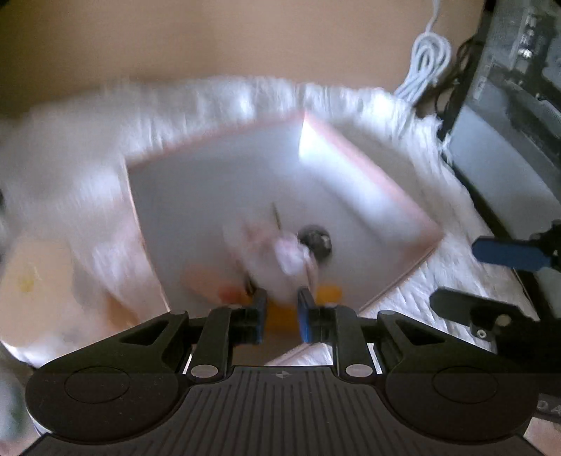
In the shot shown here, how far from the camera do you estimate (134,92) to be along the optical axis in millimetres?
227

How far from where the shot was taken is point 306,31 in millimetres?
234

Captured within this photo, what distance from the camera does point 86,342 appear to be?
0.546ft

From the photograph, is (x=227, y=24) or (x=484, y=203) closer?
(x=227, y=24)

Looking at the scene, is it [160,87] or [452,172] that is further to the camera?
[452,172]

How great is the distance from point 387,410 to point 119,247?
10.31 inches

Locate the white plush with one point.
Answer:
(277, 267)

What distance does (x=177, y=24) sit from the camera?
0.195 meters

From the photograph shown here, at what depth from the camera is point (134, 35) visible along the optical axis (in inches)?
7.39

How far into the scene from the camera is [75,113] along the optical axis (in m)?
0.198

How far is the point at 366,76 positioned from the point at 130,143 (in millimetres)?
308

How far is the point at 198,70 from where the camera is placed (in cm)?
25.1

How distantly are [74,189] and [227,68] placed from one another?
22.8 cm

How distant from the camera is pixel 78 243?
0.217 meters

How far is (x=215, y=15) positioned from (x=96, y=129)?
178 millimetres

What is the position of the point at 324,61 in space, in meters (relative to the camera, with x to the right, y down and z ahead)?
(0.056, -0.218, 0.271)

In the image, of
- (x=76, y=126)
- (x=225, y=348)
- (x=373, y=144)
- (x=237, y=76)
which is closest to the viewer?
(x=225, y=348)

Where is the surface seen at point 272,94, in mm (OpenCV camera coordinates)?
(-10, -174, 289)
